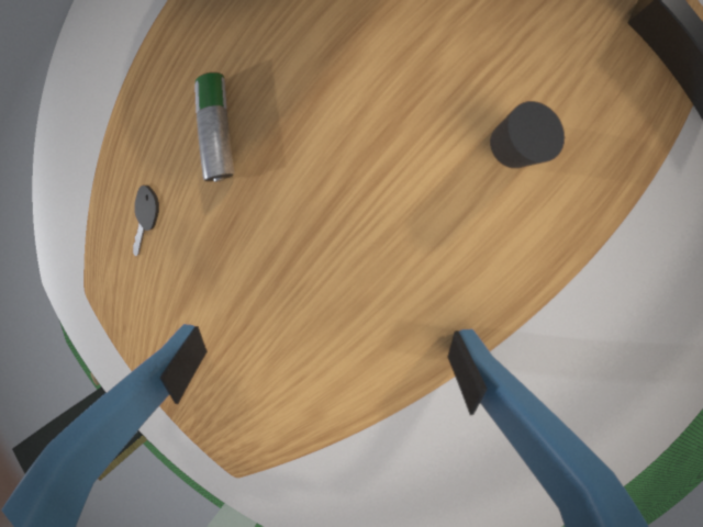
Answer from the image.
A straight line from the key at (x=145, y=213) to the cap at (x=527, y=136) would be 19.0 cm long.
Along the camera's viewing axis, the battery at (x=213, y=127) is 9.5 cm out.
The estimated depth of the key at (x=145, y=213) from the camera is 13.5 cm.
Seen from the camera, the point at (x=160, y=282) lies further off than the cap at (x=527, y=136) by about 9.6 cm.
